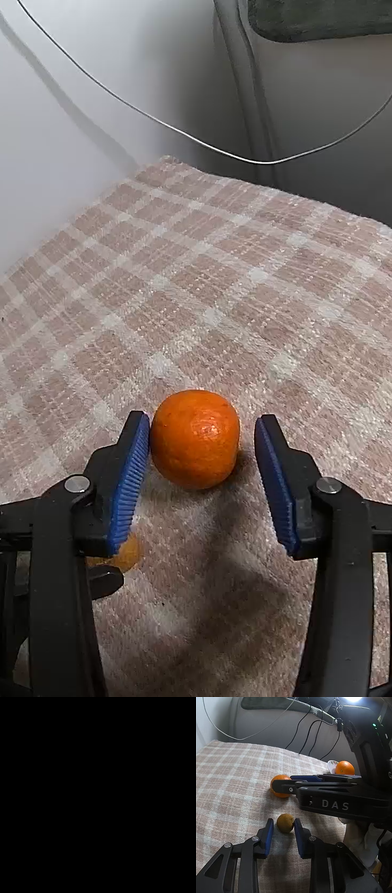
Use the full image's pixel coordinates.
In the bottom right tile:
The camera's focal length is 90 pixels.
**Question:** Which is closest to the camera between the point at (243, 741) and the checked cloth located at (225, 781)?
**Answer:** The checked cloth located at (225, 781)

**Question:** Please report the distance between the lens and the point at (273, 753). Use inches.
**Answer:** Roughly 9.2 inches

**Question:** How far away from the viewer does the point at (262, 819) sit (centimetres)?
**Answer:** Roughly 12.2 centimetres

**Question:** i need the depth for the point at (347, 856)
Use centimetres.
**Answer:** Roughly 5.5 centimetres

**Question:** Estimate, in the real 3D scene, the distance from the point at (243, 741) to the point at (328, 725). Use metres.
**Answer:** Roughly 0.408 metres

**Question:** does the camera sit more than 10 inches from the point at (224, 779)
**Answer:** No

